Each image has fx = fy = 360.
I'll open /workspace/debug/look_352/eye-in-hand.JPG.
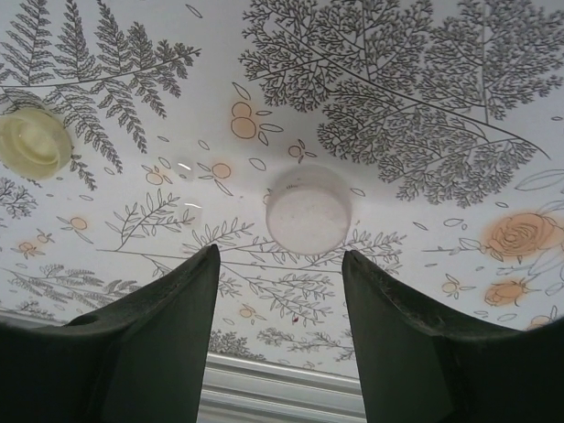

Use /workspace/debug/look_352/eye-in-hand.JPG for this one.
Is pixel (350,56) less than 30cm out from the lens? Yes.
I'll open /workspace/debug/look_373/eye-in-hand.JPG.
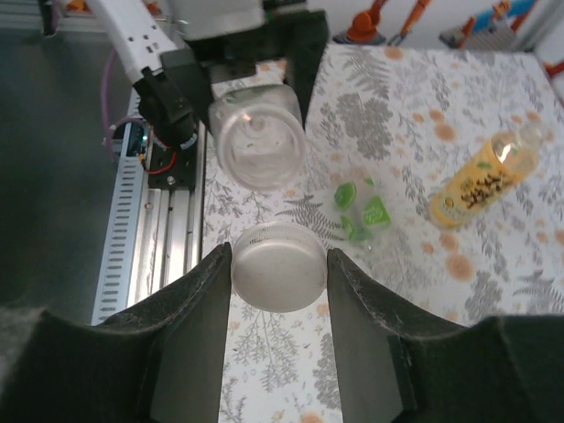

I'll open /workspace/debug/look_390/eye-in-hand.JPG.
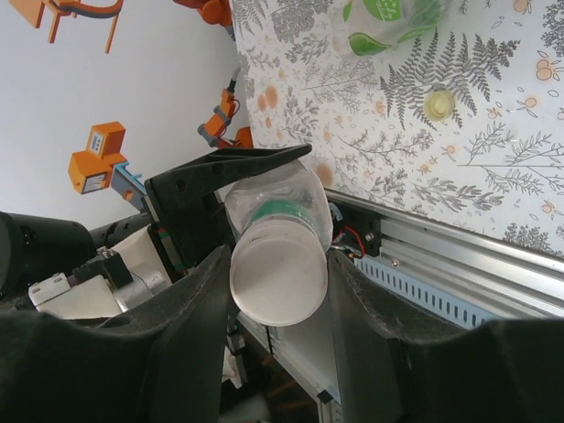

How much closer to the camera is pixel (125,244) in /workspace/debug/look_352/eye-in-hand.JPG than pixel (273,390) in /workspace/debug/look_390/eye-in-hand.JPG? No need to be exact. 260cm.
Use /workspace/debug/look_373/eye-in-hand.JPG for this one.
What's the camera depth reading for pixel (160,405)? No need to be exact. 7cm.
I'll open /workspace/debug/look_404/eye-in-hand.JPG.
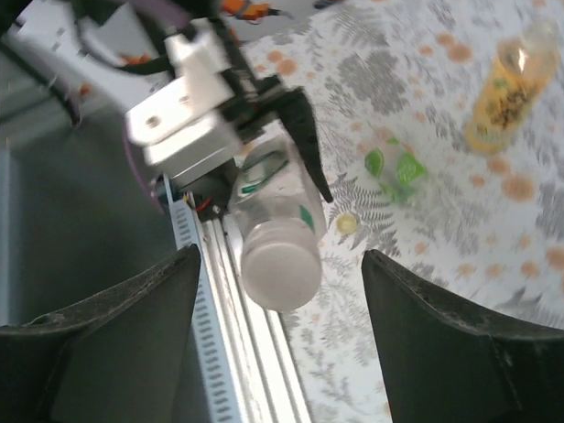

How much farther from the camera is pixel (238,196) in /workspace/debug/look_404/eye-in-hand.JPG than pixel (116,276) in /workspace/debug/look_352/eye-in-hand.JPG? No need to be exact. 3cm.
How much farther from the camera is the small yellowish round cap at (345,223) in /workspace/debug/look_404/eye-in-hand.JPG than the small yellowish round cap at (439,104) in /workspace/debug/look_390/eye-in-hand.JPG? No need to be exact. 16cm.
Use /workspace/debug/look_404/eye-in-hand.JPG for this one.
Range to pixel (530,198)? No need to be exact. 50cm.
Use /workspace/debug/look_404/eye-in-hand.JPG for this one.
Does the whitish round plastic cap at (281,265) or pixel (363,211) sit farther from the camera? Pixel (363,211).
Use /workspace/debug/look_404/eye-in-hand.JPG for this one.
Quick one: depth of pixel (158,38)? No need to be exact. 24cm.
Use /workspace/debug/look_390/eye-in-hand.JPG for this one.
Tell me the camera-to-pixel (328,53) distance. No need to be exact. 49cm.
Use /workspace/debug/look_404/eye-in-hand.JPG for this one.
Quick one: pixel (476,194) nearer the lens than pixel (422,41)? Yes.
